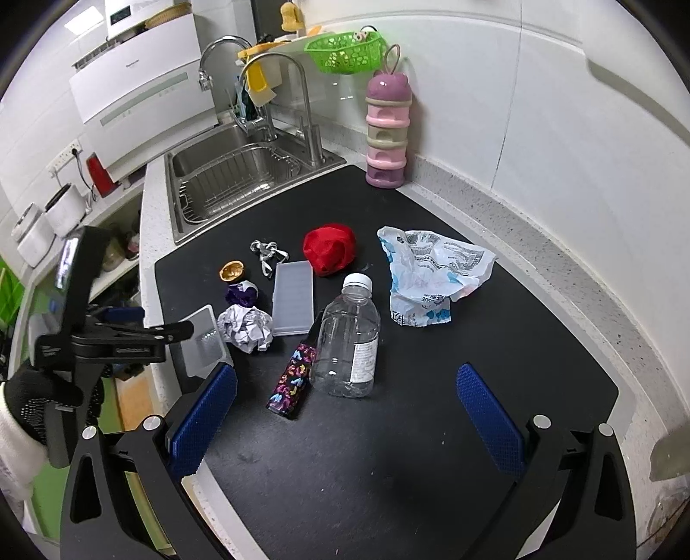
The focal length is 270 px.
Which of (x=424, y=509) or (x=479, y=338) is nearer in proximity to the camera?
(x=424, y=509)

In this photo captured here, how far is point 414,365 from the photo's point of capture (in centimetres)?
27.1

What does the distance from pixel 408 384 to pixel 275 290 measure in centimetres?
19.8

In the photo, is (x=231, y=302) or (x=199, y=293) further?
(x=199, y=293)

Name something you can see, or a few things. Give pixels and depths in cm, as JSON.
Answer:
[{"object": "mat", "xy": [388, 452], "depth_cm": 22.0}]

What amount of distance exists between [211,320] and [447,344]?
0.282 meters

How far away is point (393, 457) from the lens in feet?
0.710

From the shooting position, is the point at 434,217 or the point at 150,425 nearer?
the point at 150,425

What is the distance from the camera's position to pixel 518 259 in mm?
346

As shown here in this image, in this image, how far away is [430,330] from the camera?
29.4 cm

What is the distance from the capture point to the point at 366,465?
21.4 centimetres

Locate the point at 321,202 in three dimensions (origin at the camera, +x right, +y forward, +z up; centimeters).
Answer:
(-4.6, 45.0, 16.1)

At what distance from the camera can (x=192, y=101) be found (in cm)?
71.4

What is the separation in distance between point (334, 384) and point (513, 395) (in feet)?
0.649

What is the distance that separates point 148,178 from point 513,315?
1.082 metres

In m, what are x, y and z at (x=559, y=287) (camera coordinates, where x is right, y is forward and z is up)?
(0.317, 0.303, 0.007)

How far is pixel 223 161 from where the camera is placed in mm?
660

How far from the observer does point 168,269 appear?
38.5cm
